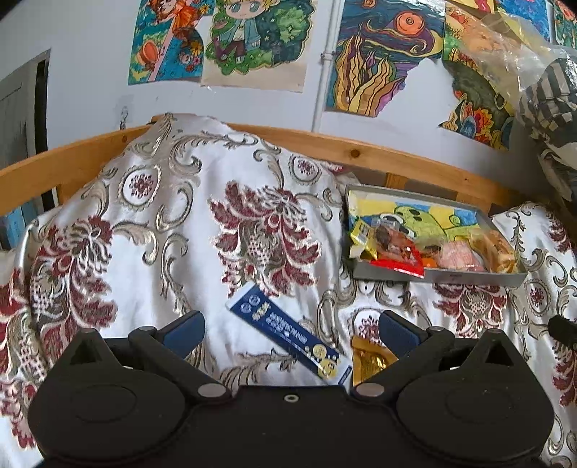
I need to know: is the long dark blue snack box at (289, 335) nearer the camera than the shallow grey box at (469, 277) is?
=> Yep
Given the wooden bed rail at (361, 151) and the surface at (346, 400), return the one closer to the camera.
=> The surface at (346, 400)
Between the gold foil packet at (370, 362) and the long dark blue snack box at (289, 335), what's the distance (millimeters)?
=> ~101 mm
Has the floral bedspread at (152, 230) got more than 670 mm of space between it and the camera?
=> Nope
The shallow grey box at (469, 277) and the floral bedspread at (152, 230): distance (millimeters)?
=> ~460 mm
i need the depth for the gold foil packet at (370, 362)
Use millimeters.
=> ~282 mm
